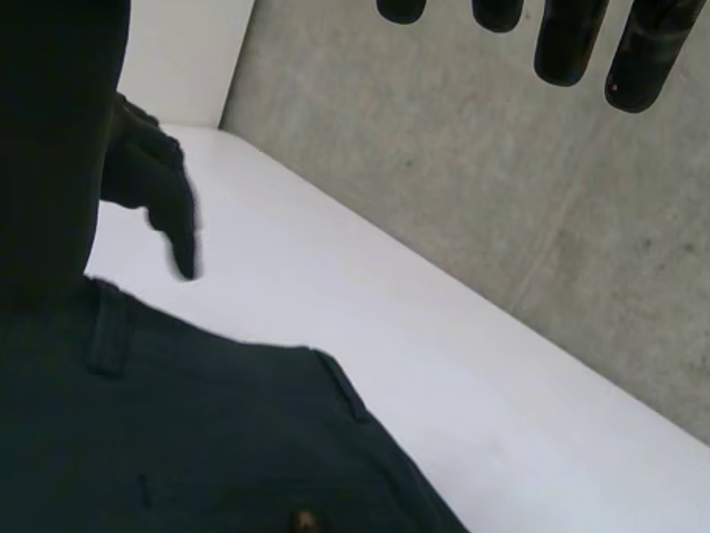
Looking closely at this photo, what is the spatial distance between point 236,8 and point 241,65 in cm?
9.5

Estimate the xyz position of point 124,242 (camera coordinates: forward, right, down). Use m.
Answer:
(0.583, -0.217, -0.023)

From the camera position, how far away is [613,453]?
534 millimetres

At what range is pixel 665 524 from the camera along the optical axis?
466mm

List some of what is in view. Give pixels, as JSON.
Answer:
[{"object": "back pocket button", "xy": [298, 524]}]

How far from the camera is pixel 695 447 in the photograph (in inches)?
23.65

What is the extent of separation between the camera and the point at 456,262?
0.773 m

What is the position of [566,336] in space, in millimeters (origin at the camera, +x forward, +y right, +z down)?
(694, 243, 81)

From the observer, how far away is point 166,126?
0.921 m

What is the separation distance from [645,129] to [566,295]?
199 millimetres

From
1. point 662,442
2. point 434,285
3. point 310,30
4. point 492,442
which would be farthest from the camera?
point 310,30

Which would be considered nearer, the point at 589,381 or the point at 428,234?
the point at 589,381

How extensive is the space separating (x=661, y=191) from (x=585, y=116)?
114 millimetres

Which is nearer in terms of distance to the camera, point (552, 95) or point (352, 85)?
point (552, 95)

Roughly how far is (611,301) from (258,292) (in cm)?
37.9

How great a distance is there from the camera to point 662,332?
628mm

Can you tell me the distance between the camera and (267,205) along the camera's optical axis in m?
0.782

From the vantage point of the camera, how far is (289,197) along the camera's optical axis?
83.0cm
